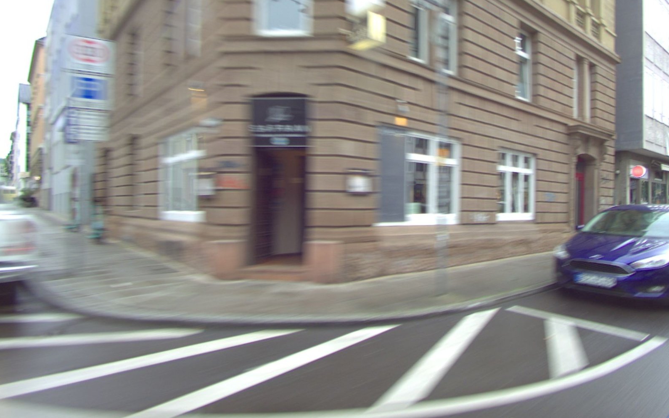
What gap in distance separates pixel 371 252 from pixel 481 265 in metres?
2.96

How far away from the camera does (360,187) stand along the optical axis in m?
7.27

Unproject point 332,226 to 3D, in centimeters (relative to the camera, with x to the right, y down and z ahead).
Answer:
(-2, 29, 706)

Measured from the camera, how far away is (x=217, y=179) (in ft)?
24.0

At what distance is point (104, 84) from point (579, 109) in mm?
13355

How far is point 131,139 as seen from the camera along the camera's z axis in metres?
12.4

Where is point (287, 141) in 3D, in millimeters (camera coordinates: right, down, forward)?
(-804, -1120, 7282)

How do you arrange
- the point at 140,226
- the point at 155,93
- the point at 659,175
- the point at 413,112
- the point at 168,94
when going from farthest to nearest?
the point at 659,175 > the point at 140,226 > the point at 155,93 > the point at 168,94 > the point at 413,112

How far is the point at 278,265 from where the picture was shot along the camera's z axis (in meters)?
7.34

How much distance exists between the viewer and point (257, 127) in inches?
282

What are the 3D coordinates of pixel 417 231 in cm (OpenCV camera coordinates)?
(163, 42, 809)

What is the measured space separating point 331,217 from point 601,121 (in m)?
11.7

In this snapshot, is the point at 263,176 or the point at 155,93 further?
the point at 155,93

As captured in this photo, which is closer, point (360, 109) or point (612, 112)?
point (360, 109)

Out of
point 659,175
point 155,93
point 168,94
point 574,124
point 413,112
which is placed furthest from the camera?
point 659,175

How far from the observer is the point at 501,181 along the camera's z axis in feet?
32.9

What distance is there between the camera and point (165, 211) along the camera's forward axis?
995cm

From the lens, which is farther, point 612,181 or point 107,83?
point 612,181

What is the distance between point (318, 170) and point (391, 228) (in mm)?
1771

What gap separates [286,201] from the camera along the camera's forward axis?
8.85 m

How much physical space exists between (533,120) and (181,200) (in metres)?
9.16

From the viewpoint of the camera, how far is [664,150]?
690 inches

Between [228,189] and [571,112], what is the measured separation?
1069 cm
